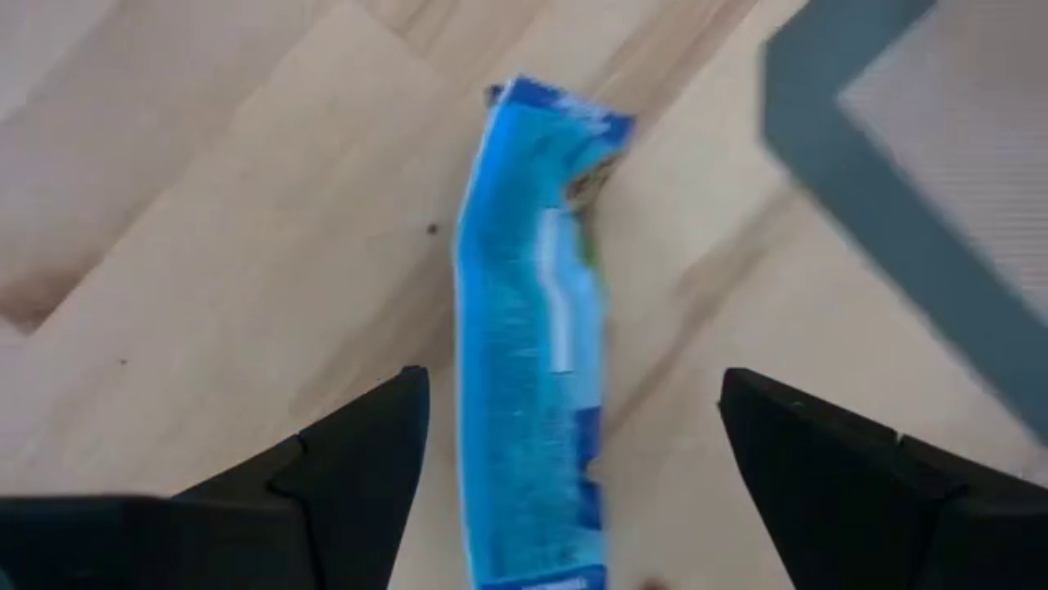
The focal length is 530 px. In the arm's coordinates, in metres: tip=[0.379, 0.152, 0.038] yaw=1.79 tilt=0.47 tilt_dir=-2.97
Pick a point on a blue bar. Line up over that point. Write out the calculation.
Blue bar: pixel (533, 328)
Spot straight below the gripper: (567, 383)
Gap right in the image ≈ -0.008 m
Gap up in the image ≈ 0.013 m
Image right, in the arm's axes = (cos(yaw), sin(yaw)) = (cos(1.79), sin(1.79)) = (-0.217, 0.976)
Image up, in the arm's axes = (-sin(yaw), cos(yaw)) = (-0.976, -0.217)
Move = gap right * image right + gap up * image up = -0.008 * (-0.217, 0.976) + 0.013 * (-0.976, -0.217) = (-0.011, -0.011) m
Goal = tip + move = (0.379, 0.152) + (-0.011, -0.011) = (0.368, 0.141) m
Distance to move = sqrt((-0.011)^2 + (-0.011)^2) = 0.016 m
Lined up already (within 0.02 m)? 0.016 < 0.02, so yes
